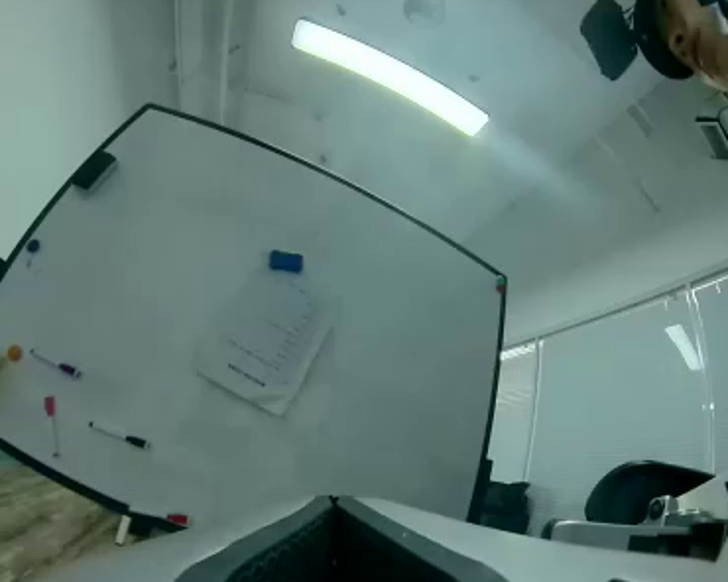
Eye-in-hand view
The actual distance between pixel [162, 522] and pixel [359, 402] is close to 44.3 centimeters.
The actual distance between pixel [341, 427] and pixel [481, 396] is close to 39.8 centimeters.
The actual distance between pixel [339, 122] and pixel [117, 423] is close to 294.1 centimeters.
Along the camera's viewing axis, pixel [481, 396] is 72.5 centimeters out.
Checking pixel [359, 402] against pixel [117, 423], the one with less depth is pixel [117, 423].
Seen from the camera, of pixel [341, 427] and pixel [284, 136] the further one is pixel [284, 136].
